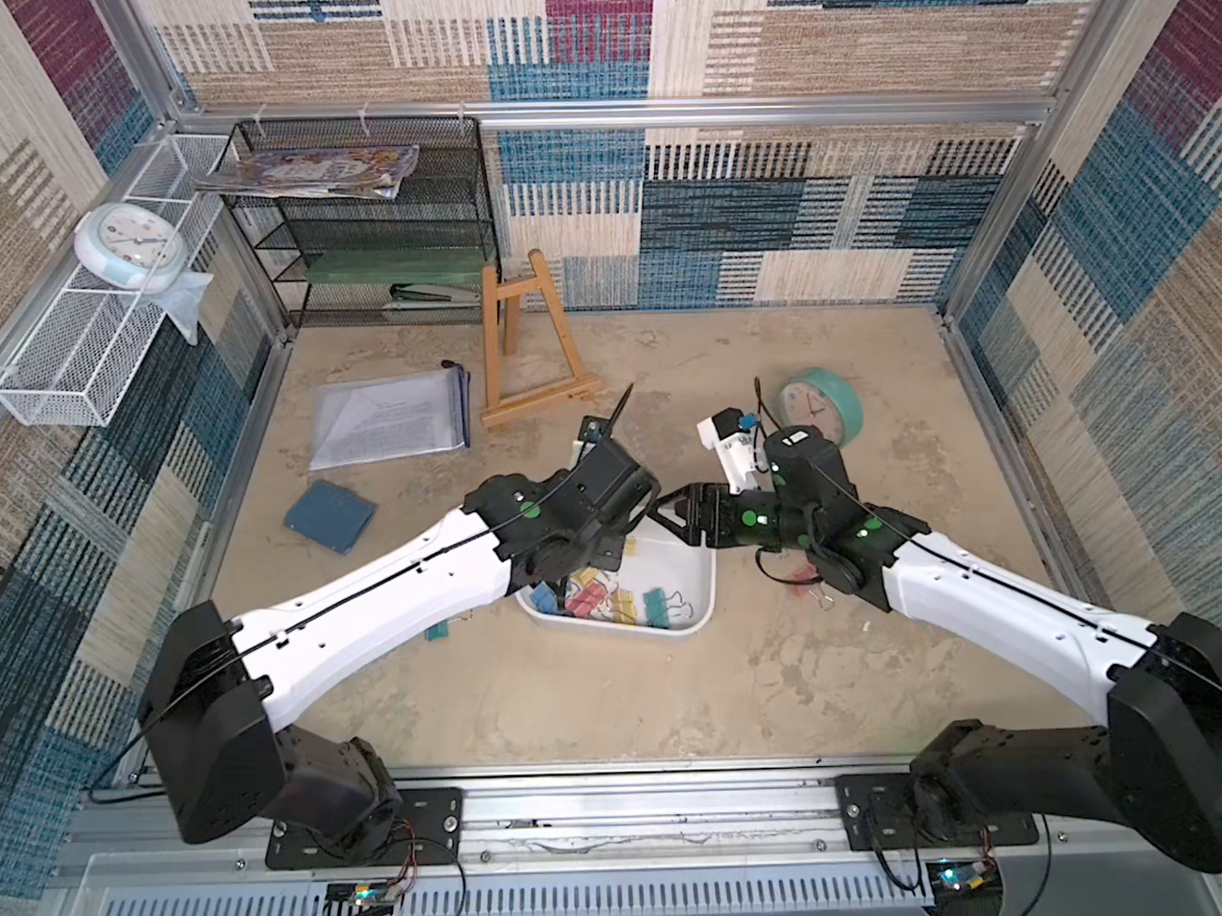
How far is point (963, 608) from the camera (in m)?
0.531
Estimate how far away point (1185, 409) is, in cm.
78.5
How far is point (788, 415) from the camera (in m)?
1.053
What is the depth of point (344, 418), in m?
1.091
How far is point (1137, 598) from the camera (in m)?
0.865
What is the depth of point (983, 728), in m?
0.660
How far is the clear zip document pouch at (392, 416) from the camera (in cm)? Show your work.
Actual span ≈ 24.3 cm
Edges: (314, 428), (470, 403)
Apparent span = sqrt((470 - 314)^2 + (428 - 403)^2) = 158 px
Focal length ≈ 700 px
Distance from the camera = focal length * actual span / apparent span = 700 * 24.3 / 158 = 107.7 cm
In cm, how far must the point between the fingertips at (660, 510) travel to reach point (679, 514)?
3.0
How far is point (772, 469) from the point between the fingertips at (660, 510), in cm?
18.6
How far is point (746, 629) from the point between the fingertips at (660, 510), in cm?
21.0
